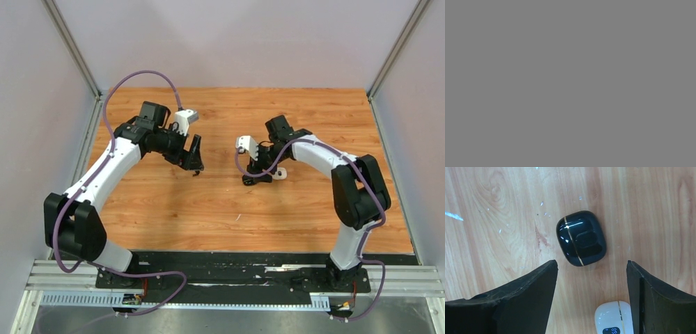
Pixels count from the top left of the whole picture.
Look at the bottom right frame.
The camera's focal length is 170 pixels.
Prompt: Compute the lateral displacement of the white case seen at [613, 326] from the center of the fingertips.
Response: It's 2.4 centimeters right.

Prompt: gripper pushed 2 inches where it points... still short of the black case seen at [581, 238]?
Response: no

